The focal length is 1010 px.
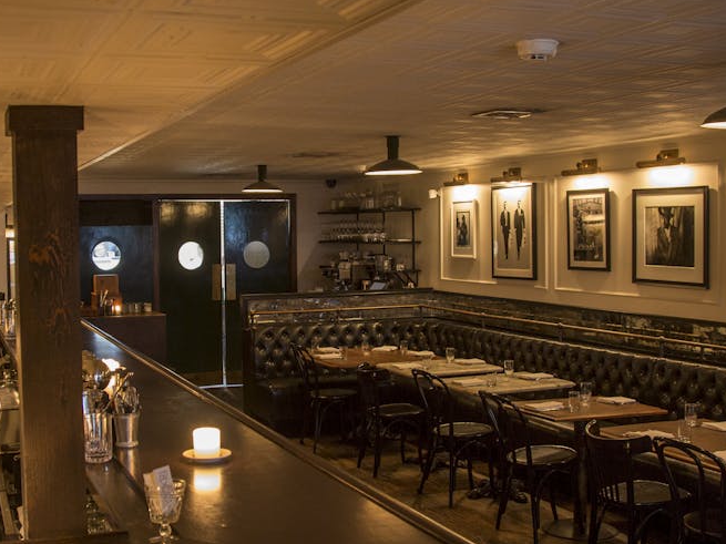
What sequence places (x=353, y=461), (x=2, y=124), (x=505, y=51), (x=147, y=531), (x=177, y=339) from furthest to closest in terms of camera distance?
1. (x=177, y=339)
2. (x=353, y=461)
3. (x=505, y=51)
4. (x=2, y=124)
5. (x=147, y=531)

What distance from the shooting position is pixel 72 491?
2.77 meters

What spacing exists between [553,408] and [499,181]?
431 cm

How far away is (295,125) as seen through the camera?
686 cm

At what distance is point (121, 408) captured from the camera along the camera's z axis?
372cm

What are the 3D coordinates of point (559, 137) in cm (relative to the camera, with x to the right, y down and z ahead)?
(152, -104, 803)

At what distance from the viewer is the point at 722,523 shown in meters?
4.94

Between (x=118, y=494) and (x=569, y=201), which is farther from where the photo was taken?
(x=569, y=201)

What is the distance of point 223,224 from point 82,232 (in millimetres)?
1925

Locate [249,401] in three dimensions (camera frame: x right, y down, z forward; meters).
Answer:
(-1.25, 1.43, 10.98)

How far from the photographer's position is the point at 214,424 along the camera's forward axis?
13.6 feet

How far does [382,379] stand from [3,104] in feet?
22.0

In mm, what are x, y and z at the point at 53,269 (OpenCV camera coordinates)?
(-846, -7, 2706)

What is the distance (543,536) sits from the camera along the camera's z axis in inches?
261

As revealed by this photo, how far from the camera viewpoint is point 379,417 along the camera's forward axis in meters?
8.42

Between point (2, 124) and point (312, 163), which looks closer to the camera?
point (2, 124)

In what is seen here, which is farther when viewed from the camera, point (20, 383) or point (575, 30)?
point (575, 30)

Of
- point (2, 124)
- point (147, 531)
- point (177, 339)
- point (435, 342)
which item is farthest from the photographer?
point (177, 339)

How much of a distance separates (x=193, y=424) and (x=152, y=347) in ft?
23.7

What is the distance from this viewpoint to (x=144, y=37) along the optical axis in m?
1.90

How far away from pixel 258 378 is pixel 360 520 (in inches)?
319

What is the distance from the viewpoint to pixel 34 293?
2.69 metres

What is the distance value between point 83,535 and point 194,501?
16.9 inches
